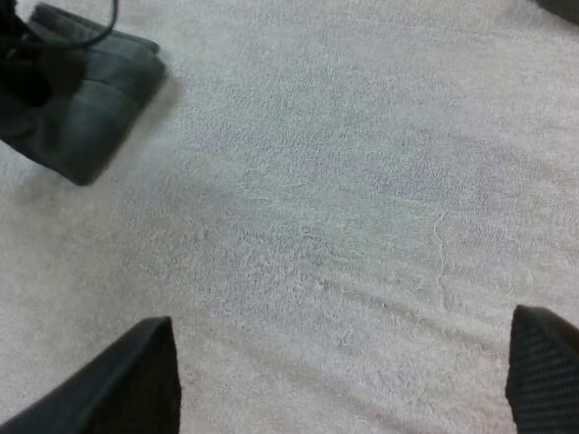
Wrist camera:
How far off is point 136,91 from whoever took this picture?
~57.6 cm.

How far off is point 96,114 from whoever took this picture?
~56.5 cm.

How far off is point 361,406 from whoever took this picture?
~41.6 cm.

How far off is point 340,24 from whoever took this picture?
~55.8 cm.

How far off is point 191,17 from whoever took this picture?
~61.4 cm.

